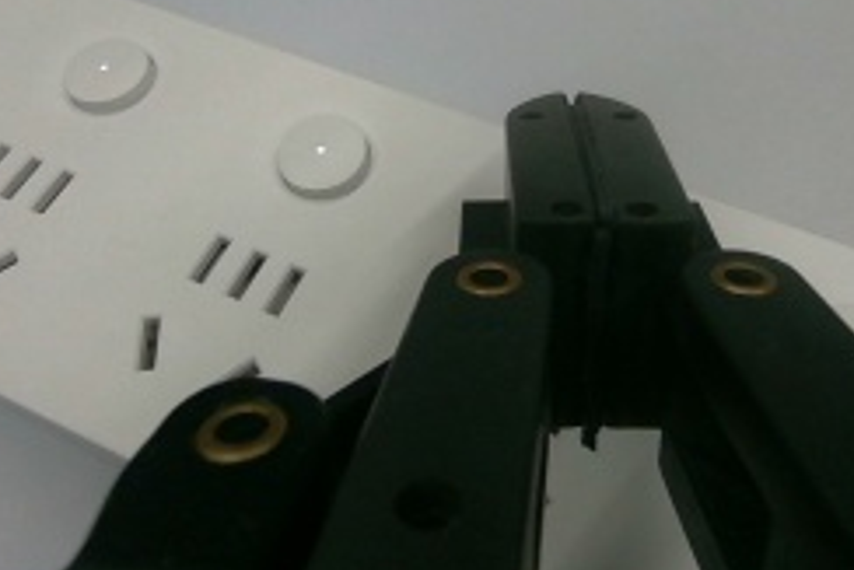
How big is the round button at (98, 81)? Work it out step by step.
True size ≈ 1.4 cm
Edge pixels: (70, 96), (148, 57)
Size in the image = √((148 − 70)² + (96 − 57)²) = 87 px
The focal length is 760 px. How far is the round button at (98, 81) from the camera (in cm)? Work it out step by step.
Distance from the camera = focal length × true size / size in the image = 760 × 1.4 / 87 = 12.2 cm
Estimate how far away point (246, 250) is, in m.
0.114
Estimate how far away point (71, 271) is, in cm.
11.2
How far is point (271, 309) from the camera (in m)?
0.110
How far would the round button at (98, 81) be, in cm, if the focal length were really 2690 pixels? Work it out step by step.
Distance from the camera = focal length × true size / size in the image = 2690 × 1.4 / 87 = 43.3 cm
